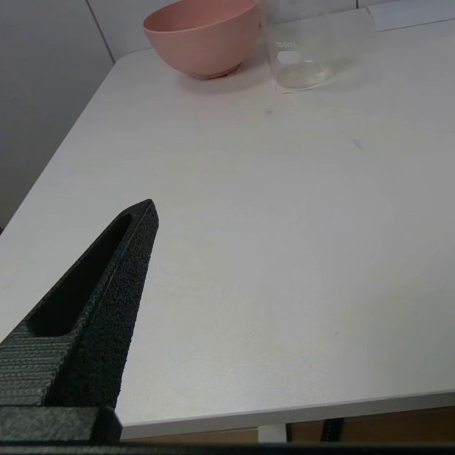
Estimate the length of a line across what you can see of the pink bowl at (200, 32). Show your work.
Real span ≈ 12.6 cm
Opposite edges: (148, 39), (256, 39)
Apparent span = 256 − 148 = 108 px
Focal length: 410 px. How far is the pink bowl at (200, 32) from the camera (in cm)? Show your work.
Depth = focal length × real span ÷ apparent span = 410 × 12.6 ÷ 108 = 47.8 cm
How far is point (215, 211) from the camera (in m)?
0.33
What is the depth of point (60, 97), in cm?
71.1
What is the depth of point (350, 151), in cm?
35.3
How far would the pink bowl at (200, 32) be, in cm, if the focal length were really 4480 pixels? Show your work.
Depth = focal length × real span ÷ apparent span = 4480 × 12.6 ÷ 108 = 522.7 cm
